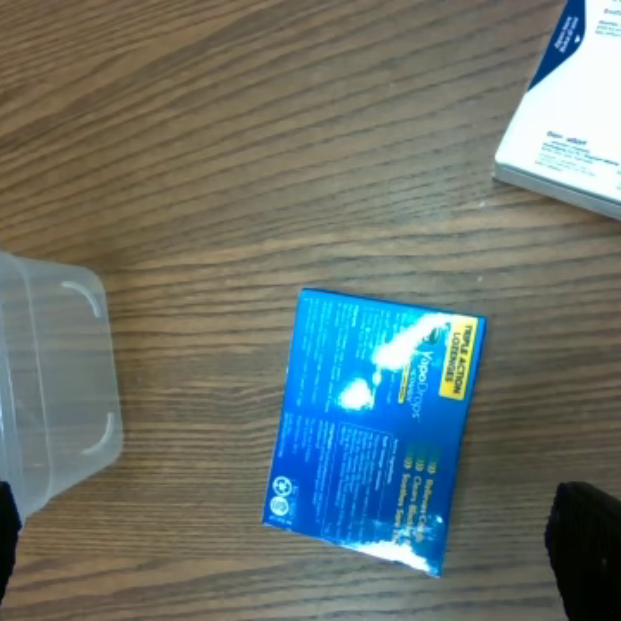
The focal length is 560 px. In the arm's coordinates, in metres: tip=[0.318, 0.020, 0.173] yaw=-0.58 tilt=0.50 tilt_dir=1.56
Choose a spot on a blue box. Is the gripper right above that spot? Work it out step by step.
Blue box: at (385, 356)
Going straight down, the gripper lands at: (377, 383)
Error right in the picture ≈ 0.004 m
Error up in the picture ≈ 0.012 m
Picture right, in the arm's axes = (cos(yaw), sin(yaw)) = (cos(-0.58), sin(-0.58)) = (0.836, -0.548)
Picture up, in the arm's axes = (-sin(yaw), cos(yaw)) = (0.548, 0.836)
Move = error right × picture right + error up × picture up = 0.004 × (0.836, -0.548) + 0.012 × (0.548, 0.836) = (0.010, 0.008) m
Target = tip + move = (0.318, 0.020) + (0.010, 0.008) = (0.328, 0.028) m
Distance to move = √(0.010² + 0.008²) = 0.013 m
Lined up (within 0.02 m)? 0.013 < 0.02, so yes
